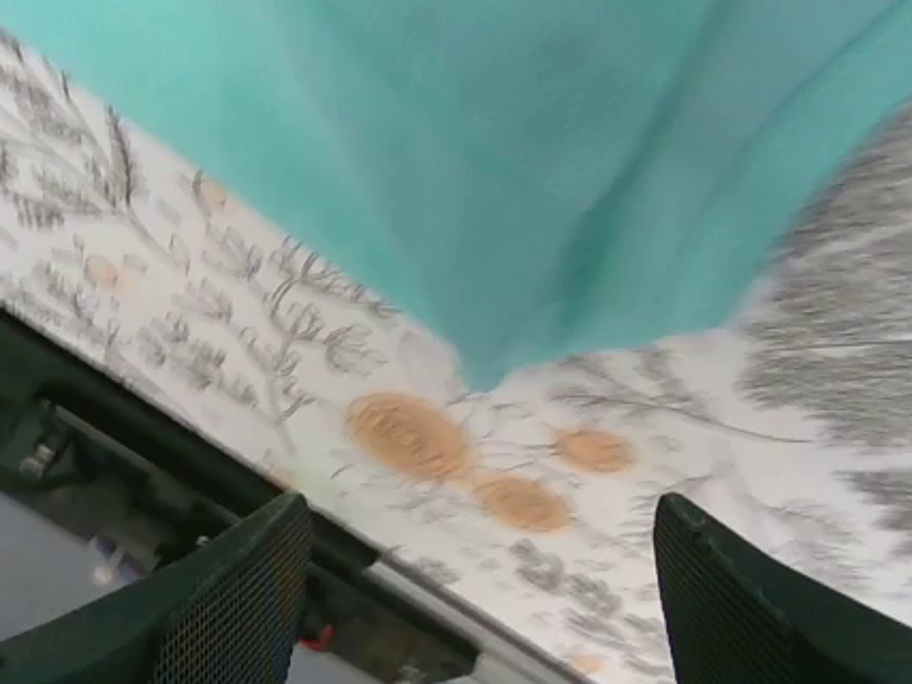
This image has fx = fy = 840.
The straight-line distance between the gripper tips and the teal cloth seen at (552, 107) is 75mm.
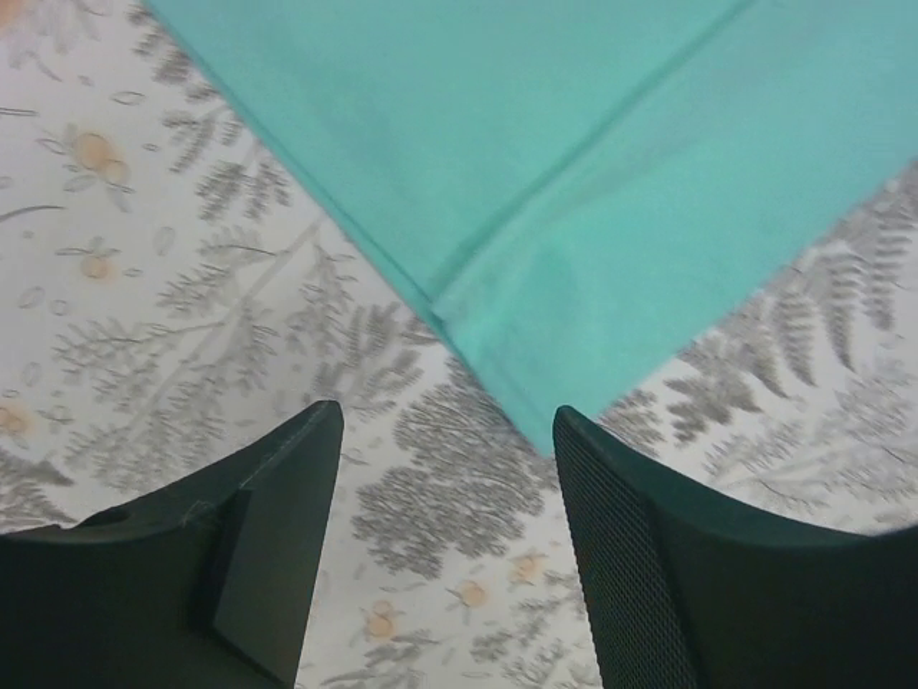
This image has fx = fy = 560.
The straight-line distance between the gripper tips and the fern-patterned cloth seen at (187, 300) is 130mm.
